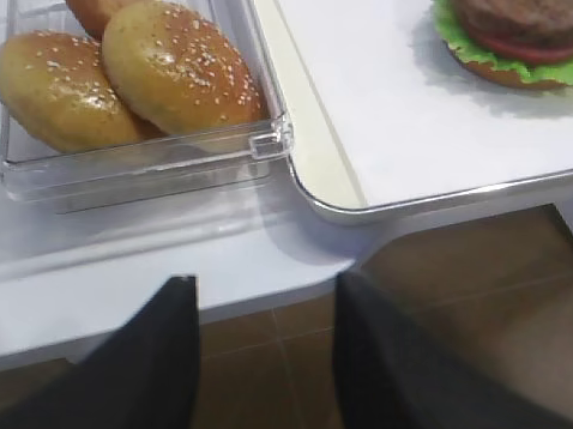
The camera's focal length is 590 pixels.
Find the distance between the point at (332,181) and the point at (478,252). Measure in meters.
The distance is about 0.955 meters.

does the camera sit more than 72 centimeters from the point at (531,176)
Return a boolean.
false

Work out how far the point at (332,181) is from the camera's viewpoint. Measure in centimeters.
Estimated at 31.9 centimeters.

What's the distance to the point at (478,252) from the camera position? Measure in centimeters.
Close to 119.9 centimeters.

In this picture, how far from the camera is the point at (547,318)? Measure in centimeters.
The depth is 113.1 centimeters.

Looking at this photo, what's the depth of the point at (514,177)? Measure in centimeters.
Depth: 32.1 centimeters.

